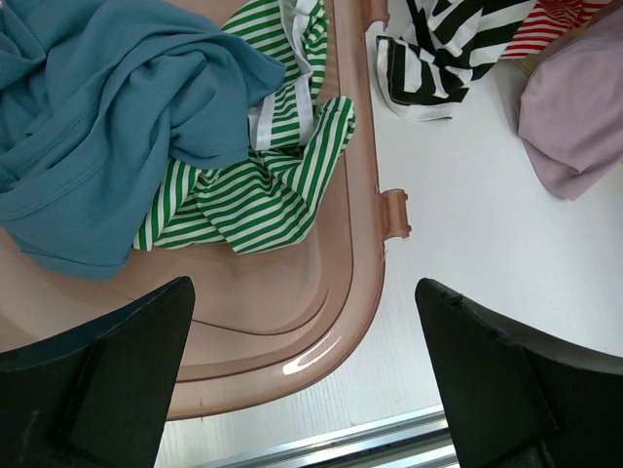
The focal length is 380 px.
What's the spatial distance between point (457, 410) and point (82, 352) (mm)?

About 100 mm

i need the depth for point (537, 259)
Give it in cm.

About 44.5 cm

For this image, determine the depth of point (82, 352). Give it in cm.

About 7.6 cm

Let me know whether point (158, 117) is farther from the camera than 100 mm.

Yes

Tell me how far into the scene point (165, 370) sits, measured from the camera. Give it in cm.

About 11.9 cm

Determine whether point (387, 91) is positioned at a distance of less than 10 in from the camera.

No

